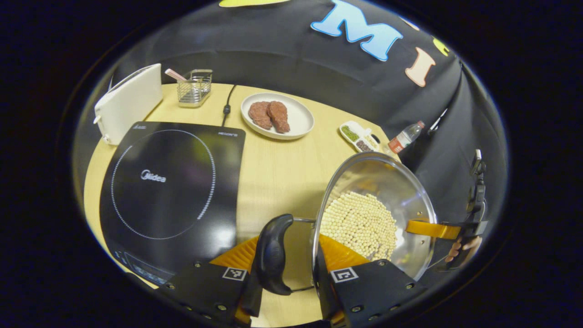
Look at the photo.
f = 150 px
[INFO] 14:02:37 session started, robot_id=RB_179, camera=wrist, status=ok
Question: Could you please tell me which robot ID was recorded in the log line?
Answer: The recorded robot ID is RB_179.

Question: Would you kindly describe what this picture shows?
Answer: A fisheye view shows a gripper at a wooden table set with cooking equipment and food, including a plate of reddish-brown pieces and a metal vessel of small pale pieces, against a black cloth backdrop with colourful letters.

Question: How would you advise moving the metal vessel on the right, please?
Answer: Please grip it firmly by its black handle and keep it level so that the pale pieces inside don't spill.

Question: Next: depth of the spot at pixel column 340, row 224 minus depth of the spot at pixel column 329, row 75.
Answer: -7.6 inches

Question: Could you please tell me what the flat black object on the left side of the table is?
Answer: An induction cooktop.

